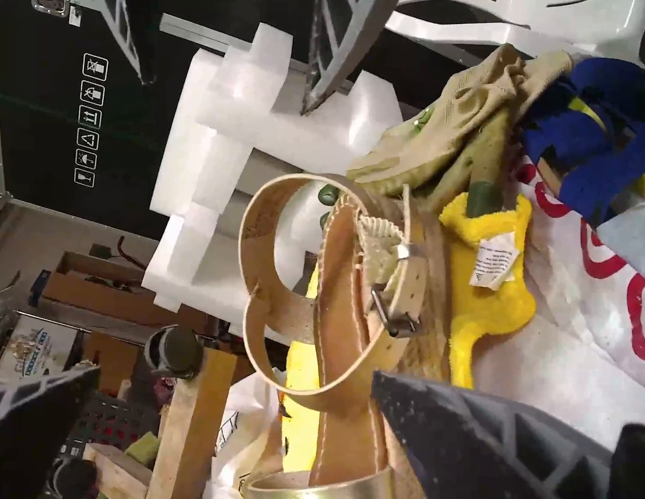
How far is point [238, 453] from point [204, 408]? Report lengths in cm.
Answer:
The distance from point [238, 453] to point [204, 408] is 5.5 centimetres.
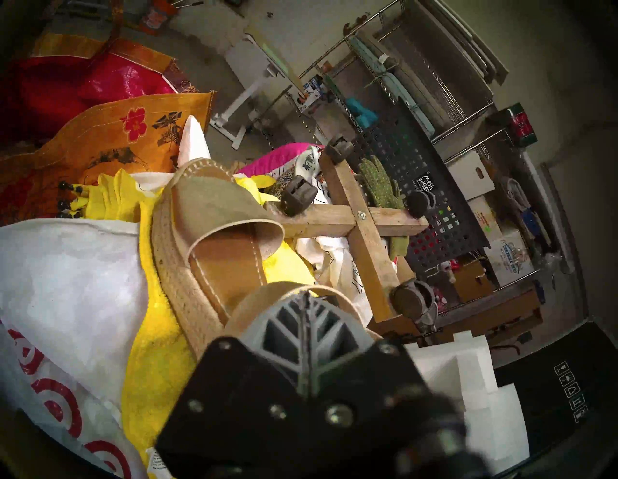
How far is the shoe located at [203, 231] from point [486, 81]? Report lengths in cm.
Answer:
The distance from the shoe located at [203, 231] to point [486, 81] is 247.0 centimetres.
